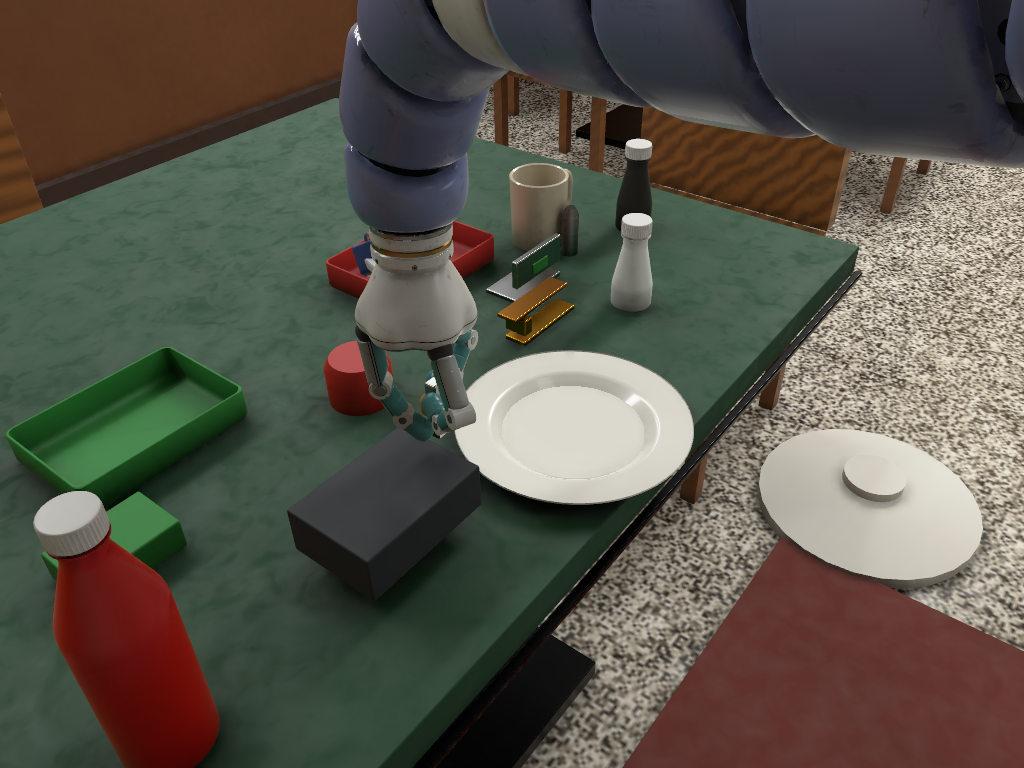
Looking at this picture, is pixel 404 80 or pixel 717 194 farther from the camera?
pixel 717 194

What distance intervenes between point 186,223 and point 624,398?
711 millimetres

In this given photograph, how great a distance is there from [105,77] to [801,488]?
8.568 ft

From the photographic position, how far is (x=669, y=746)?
1372mm

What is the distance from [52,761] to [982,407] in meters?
2.074

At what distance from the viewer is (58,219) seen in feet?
4.042

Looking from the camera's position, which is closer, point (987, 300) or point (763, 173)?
point (763, 173)

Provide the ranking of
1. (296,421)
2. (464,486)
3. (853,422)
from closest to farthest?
(464,486), (296,421), (853,422)

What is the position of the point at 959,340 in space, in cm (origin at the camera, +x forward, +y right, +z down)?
(228.7, 118.9, -11.6)

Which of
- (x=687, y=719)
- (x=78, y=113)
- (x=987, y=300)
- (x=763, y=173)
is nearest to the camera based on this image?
(x=687, y=719)

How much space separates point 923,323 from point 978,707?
4.004 ft

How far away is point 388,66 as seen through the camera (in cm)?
48.3

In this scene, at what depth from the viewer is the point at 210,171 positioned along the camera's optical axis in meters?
1.360

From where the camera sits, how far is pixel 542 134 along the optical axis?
11.448ft

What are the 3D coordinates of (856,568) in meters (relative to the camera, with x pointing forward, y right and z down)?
(1.639, 0.656, 0.351)

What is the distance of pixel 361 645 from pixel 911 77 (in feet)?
1.823

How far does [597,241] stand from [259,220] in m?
0.479

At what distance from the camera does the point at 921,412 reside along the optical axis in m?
2.051

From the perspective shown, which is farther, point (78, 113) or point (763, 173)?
point (78, 113)

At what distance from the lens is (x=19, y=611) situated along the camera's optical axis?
0.680 meters

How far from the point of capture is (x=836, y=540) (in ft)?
5.509

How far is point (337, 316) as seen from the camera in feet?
3.336

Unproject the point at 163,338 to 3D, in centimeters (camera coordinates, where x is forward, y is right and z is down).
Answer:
(98.5, -39.9, -5.2)
